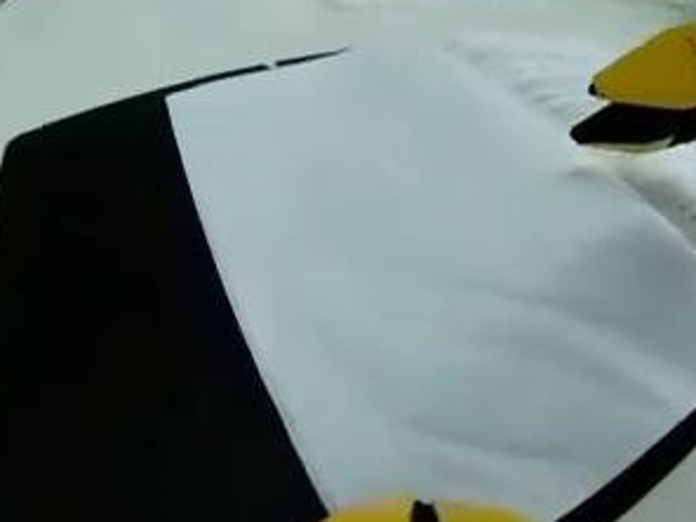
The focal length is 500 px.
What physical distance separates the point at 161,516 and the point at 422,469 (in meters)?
0.075

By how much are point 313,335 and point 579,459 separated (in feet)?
0.300

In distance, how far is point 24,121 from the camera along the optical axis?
279 millimetres

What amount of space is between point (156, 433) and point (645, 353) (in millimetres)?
163

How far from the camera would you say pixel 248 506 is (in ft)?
0.396

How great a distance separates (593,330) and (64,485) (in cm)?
18.1

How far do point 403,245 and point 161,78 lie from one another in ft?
0.744

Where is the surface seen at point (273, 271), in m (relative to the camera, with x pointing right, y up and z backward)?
(-0.027, -0.004, -0.180)

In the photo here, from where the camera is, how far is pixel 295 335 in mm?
160

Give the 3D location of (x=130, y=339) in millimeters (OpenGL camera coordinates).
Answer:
(-76, -26, -159)

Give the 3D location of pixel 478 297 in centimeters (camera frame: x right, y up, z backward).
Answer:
(4.5, -1.3, -16.8)

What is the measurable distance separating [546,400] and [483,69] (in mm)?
237

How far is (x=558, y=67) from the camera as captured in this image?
1.048ft

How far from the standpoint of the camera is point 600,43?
0.404 metres

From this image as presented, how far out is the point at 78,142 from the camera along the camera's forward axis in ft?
0.829

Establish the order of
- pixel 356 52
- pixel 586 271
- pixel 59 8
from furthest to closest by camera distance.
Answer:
pixel 59 8
pixel 356 52
pixel 586 271

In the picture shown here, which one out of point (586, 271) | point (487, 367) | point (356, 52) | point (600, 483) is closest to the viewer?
point (600, 483)

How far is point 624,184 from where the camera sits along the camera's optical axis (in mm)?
215

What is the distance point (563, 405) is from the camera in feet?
0.451

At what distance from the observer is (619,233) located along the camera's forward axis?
190 mm

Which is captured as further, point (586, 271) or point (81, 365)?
point (586, 271)

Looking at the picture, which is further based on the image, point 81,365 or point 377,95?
point 377,95

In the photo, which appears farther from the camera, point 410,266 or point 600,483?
point 410,266
